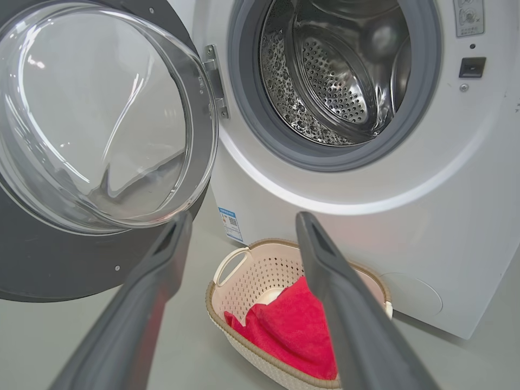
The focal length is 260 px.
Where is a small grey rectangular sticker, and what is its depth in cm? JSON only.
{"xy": [469, 16], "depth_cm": 25.3}
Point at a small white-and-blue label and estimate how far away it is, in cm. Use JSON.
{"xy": [231, 223], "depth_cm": 75.0}
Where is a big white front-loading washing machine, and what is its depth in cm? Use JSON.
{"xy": [428, 243], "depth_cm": 39.8}
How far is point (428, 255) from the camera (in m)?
0.408
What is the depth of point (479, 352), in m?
0.437
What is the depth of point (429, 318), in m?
0.475
